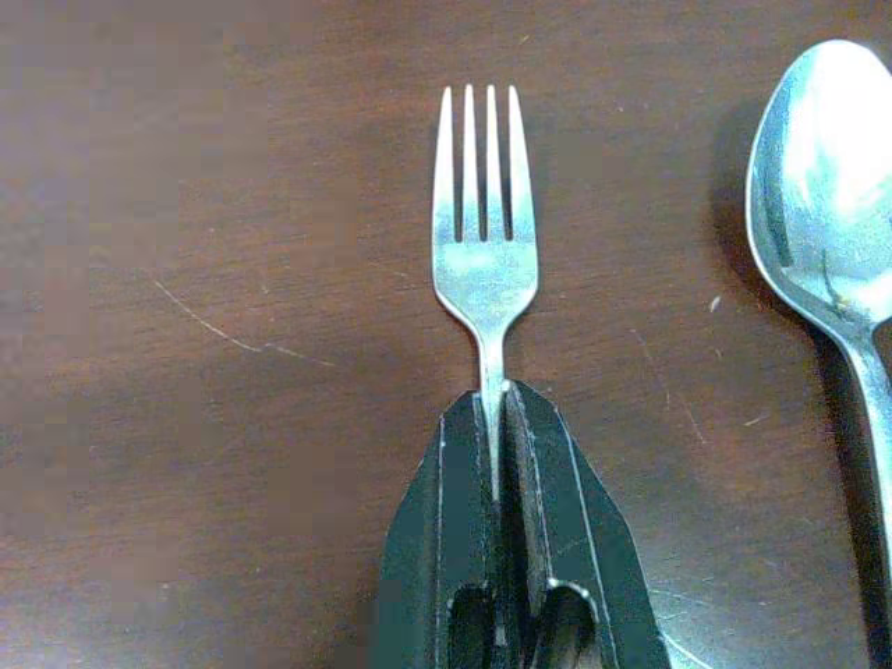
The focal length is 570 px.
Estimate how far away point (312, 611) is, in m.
0.10
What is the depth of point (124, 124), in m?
0.15
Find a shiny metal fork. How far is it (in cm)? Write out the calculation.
Location: (484, 278)
Edge pixels: (436, 293), (534, 293)
Apparent size = 534 - 436 = 98 px
Real size ~ 2.0 cm
Distance from the camera = focal length * real size / apparent size = 570 * 2.0 / 98 = 11.6 cm
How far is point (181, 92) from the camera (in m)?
0.15
